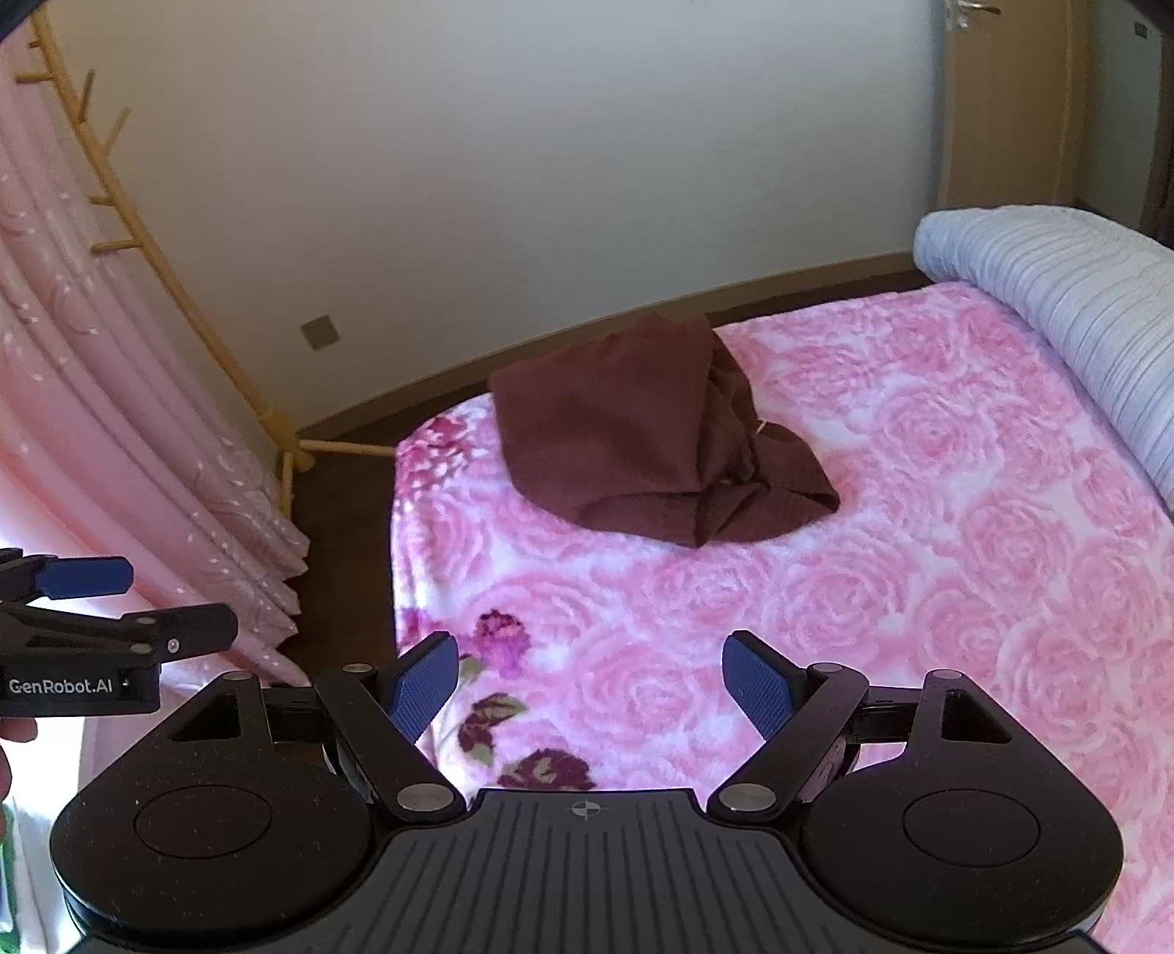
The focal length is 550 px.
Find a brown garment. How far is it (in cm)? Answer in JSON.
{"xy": [629, 432], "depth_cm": 45.0}
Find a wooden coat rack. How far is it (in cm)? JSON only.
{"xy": [295, 452], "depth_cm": 112.3}
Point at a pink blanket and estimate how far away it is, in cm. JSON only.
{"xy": [1000, 541], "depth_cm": 38.5}
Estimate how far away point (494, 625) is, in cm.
41.7
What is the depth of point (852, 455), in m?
0.462
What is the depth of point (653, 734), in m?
0.351
